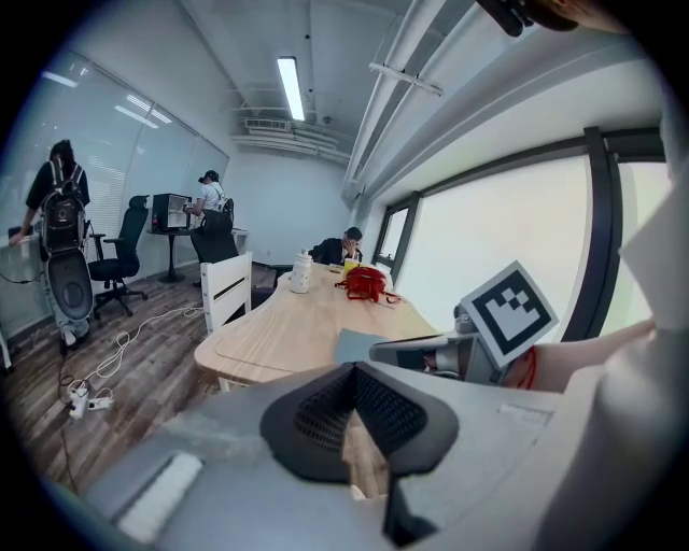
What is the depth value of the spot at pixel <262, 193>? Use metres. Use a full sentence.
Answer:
The spot at pixel <262, 193> sits 3.18 m from the camera.
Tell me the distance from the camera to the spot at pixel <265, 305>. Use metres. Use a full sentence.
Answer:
Seen from the camera, the spot at pixel <265, 305> lies at a depth of 0.50 m.
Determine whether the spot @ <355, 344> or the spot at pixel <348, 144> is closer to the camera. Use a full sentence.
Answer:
In the depth comparison of the spot @ <355, 344> and the spot at pixel <348, 144>, the closer one is the spot @ <355, 344>.
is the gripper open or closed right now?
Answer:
Can't tell for sure
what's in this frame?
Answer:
A fisheye view of an office with a light wooden table holding a white bottle and a red bag, a few people around the room, office chairs, and a black gripper part and a square marker up close.
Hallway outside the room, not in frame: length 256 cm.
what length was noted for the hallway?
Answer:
256 cm
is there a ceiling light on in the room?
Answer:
Yes, it's on
